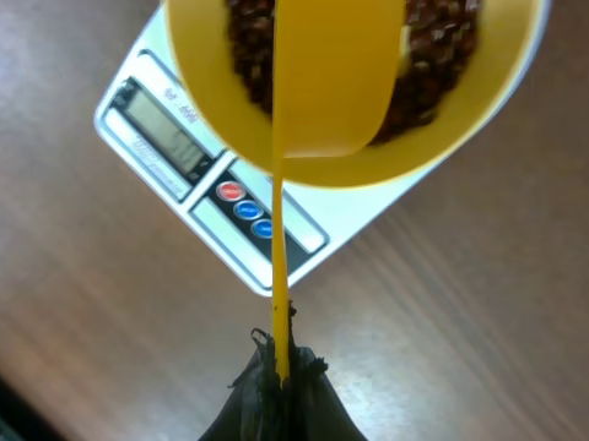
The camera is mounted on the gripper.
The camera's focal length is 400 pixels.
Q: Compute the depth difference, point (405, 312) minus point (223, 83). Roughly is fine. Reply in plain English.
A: Measured from the camera, point (405, 312) sits behind point (223, 83) by 7 cm.
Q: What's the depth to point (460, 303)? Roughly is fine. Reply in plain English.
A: Point (460, 303) has a depth from the camera of 23 cm.
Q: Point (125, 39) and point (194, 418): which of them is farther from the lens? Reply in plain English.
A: Ranking point (125, 39) and point (194, 418) by depth, the farther comes out as point (194, 418).
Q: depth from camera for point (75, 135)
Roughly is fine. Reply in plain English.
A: The image puts point (75, 135) at a depth of 26 cm.
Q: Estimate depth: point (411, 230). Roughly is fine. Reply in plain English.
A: Point (411, 230) has a depth from the camera of 23 cm.
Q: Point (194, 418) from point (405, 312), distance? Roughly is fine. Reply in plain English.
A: The direct distance between point (194, 418) and point (405, 312) works out to 18 cm.
